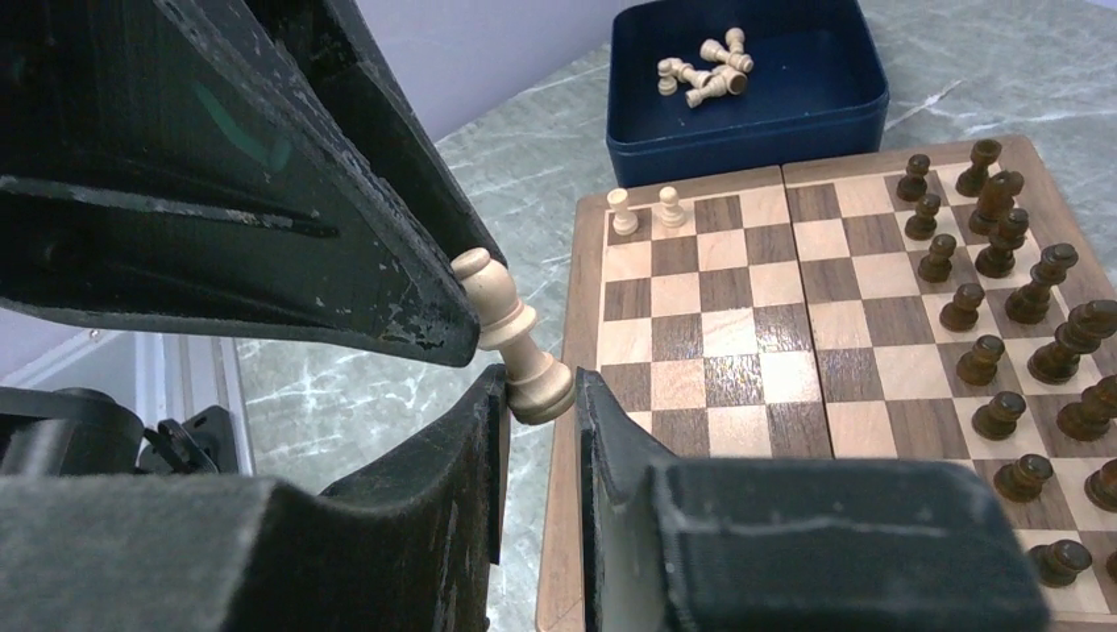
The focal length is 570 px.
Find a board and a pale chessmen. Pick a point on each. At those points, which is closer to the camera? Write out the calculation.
Board: at (769, 348), depth ≈ 31.4 cm
Pale chessmen: at (540, 378), depth ≈ 13.2 cm
Compare the depths: 13.2 < 31.4
Closer to the camera: pale chessmen
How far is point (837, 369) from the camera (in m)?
0.297
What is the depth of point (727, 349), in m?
0.321
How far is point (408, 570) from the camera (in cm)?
5.4
